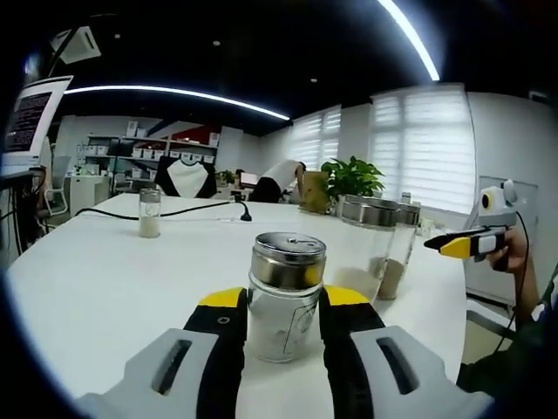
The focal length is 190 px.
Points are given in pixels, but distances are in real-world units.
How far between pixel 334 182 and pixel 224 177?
2.58m

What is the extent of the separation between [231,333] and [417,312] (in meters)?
0.21

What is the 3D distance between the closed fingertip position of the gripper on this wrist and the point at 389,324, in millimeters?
130

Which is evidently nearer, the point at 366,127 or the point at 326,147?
the point at 366,127

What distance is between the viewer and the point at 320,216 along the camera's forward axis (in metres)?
0.95

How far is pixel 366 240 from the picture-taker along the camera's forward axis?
0.14 m

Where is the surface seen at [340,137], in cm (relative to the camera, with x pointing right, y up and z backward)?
(98.3, 124.4, -299.7)

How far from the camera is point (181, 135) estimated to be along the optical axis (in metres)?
4.14

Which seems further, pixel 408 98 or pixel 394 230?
pixel 408 98

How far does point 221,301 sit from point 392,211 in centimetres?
14.7

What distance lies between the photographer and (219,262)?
0.822ft

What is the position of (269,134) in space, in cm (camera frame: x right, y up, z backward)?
(-45.4, 216.9, -518.2)

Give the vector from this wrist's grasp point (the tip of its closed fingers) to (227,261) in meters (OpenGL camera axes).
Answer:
(-0.083, -0.030, -0.135)

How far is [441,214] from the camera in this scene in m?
1.62

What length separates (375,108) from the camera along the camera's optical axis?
7.888 feet

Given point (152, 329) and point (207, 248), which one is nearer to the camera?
point (152, 329)

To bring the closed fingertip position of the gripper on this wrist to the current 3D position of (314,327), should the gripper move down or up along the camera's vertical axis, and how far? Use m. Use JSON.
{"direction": "down", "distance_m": 0.058}

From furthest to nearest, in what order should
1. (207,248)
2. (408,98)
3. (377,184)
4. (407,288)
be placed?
1. (408,98)
2. (377,184)
3. (207,248)
4. (407,288)

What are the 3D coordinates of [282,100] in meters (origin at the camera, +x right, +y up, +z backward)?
(-0.062, 2.196, -3.335)

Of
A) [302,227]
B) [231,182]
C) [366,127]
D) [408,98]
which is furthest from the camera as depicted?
[231,182]

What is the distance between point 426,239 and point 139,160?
5.41 m

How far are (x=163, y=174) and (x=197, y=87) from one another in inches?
120.91

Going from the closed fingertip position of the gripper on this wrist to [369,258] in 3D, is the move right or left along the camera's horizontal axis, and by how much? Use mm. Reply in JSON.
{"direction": "right", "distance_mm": 74}

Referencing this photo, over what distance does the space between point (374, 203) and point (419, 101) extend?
2855 mm

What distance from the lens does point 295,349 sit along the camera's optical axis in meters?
0.10

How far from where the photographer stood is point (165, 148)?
387.6 cm

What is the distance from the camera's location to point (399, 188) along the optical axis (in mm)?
2142
